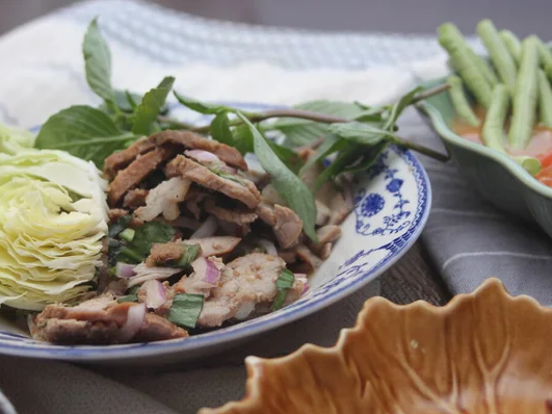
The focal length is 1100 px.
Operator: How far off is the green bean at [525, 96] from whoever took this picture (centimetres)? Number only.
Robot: 58.3
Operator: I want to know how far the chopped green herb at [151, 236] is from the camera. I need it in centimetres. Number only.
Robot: 48.7
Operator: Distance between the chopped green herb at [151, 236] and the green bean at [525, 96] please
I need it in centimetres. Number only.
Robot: 22.5
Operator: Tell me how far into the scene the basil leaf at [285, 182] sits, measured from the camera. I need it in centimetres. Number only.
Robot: 49.8
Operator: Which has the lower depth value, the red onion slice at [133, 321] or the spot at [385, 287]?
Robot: red onion slice at [133, 321]
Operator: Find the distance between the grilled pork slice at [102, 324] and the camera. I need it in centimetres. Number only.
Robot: 42.5
